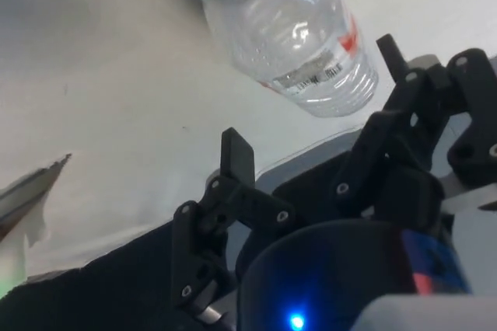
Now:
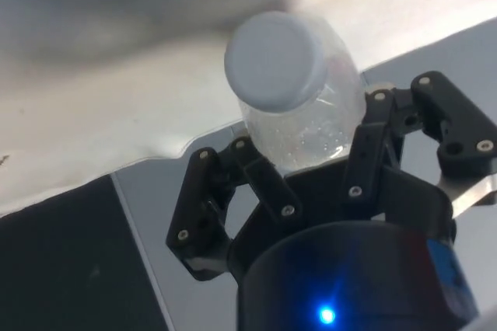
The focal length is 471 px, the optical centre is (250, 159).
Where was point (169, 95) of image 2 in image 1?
[205, 93]
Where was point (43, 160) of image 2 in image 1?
[108, 173]
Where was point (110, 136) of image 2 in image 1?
[165, 148]
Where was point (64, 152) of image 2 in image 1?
[126, 165]
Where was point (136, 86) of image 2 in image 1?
[165, 71]
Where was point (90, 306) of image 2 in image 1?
out of view
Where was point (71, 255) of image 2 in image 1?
[158, 308]
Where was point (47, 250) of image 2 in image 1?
[136, 301]
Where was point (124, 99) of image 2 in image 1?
[160, 90]
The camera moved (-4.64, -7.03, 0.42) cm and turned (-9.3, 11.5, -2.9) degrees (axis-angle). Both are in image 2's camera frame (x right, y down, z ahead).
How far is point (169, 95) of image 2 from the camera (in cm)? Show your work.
Same point in image 1: (205, 93)
Lens distortion: small
Corrected for the turn = (205, 93) rotated by (9.3, -11.5, 2.9) degrees = (108, 3)
Parallax in y = 3 - 95 = -92 px
Pixels from centre = 3 - 159 = -156 px
Depth = (focal length * move down - pixels from centre * move ahead) / parallax = (471 * (-7.03) - (-156) * 0.42) / (-92) = (-3311.13 - (-65.52)) / (-92) = -3245.61 / (-92) = 35.3 cm
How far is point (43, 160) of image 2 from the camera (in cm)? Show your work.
Same point in image 1: (108, 173)
Lens distortion: small
Corrected for the turn = (108, 173) rotated by (9.3, -11.5, 2.9) degrees = (-4, 83)
Parallax in y = 83 - 160 = -77 px
Pixels from centre = 83 - 159 = -76 px
Depth = (focal length * move down - pixels from centre * move ahead) / parallax = (471 * (-7.03) - (-76) * 0.42) / (-77) = (-3311.13 - (-31.92)) / (-77) = -3279.21 / (-77) = 42.6 cm
